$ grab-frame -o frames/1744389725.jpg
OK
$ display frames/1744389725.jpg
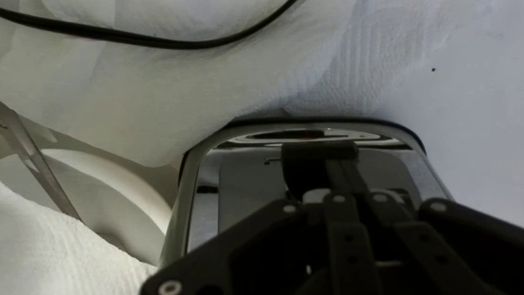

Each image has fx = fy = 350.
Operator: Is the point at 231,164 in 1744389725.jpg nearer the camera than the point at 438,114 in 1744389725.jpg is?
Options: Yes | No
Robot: Yes
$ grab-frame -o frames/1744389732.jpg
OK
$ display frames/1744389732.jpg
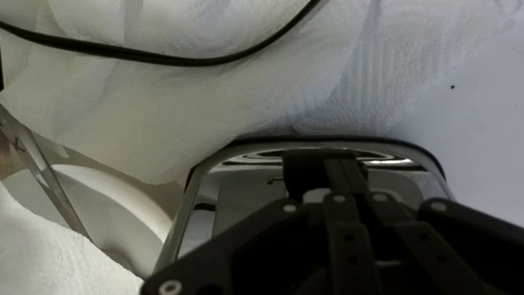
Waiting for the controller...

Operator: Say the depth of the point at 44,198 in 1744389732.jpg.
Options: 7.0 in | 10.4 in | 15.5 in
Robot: 10.4 in
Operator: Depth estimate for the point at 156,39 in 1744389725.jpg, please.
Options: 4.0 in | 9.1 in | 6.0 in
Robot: 9.1 in
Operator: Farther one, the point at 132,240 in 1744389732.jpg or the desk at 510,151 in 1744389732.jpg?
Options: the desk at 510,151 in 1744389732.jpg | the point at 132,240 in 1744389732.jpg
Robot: the point at 132,240 in 1744389732.jpg
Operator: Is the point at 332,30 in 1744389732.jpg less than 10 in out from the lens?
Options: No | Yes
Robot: Yes
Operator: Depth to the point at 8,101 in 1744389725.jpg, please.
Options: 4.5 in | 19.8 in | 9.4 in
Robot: 9.4 in
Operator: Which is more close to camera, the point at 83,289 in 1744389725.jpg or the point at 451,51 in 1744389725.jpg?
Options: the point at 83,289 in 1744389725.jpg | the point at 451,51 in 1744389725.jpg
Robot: the point at 451,51 in 1744389725.jpg
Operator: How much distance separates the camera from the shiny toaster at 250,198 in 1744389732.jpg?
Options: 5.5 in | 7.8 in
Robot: 7.8 in
